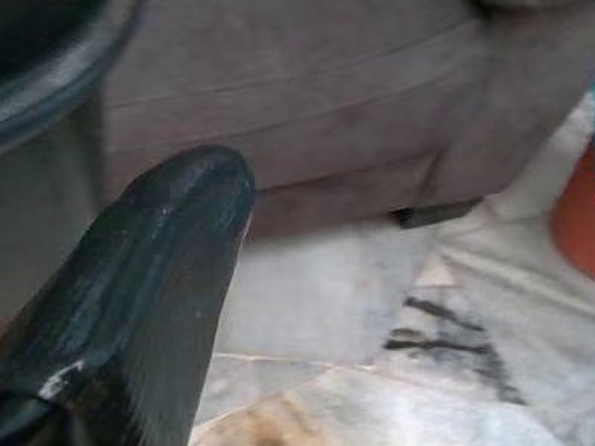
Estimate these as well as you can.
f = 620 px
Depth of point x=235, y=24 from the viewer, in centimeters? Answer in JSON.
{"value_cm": 55.2}
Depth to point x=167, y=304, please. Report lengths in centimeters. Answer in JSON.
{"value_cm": 6.8}
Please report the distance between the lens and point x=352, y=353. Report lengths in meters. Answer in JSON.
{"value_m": 0.843}
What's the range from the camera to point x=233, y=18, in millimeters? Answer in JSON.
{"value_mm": 552}
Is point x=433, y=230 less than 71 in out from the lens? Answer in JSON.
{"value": true}
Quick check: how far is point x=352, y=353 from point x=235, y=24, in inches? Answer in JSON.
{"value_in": 18.8}
